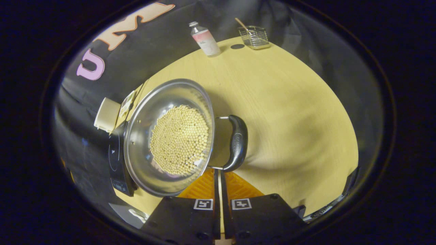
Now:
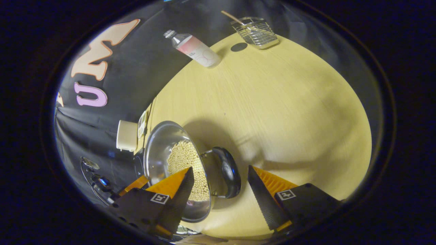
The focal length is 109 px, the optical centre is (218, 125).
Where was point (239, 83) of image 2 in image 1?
[234, 67]
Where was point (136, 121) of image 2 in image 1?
[120, 102]
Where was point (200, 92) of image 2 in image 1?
[199, 72]
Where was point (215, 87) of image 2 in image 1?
[213, 69]
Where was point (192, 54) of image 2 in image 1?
[202, 42]
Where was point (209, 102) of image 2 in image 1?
[207, 78]
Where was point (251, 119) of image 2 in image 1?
[241, 87]
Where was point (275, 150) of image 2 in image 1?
[261, 107]
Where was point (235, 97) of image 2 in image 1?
[229, 75]
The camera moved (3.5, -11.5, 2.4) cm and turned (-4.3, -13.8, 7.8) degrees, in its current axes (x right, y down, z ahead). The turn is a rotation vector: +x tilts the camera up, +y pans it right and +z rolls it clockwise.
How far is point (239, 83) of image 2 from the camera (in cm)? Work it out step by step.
Same point in image 1: (234, 67)
Lens distortion: too large to triangulate
Depth by eye ~ 21.8 cm
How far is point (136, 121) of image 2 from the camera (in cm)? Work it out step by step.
Same point in image 1: (120, 102)
Lens distortion: too large to triangulate
Depth by eye ~ 69.9 cm
